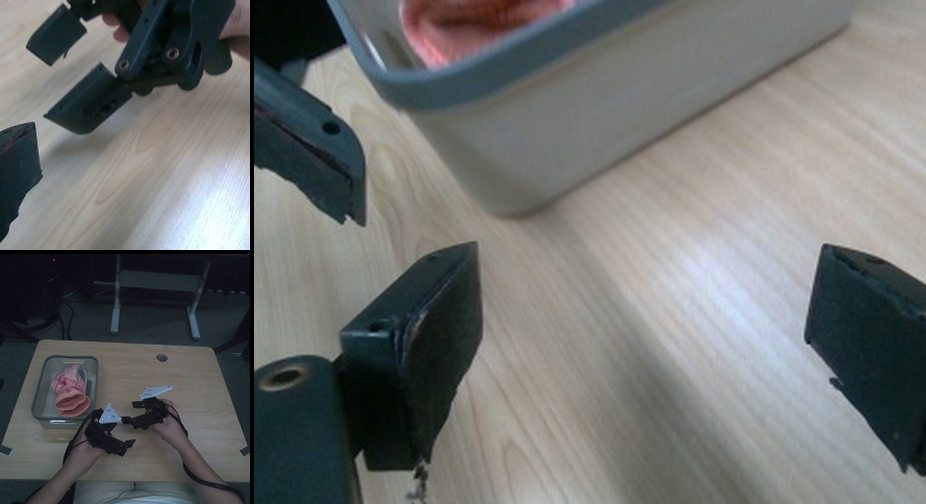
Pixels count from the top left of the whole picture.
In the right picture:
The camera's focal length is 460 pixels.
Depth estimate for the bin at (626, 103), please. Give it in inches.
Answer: 8.2 in
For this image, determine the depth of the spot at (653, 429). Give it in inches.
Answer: 6.3 in
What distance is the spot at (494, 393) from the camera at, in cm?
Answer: 18.1 cm
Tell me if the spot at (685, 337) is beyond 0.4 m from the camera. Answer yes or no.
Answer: no
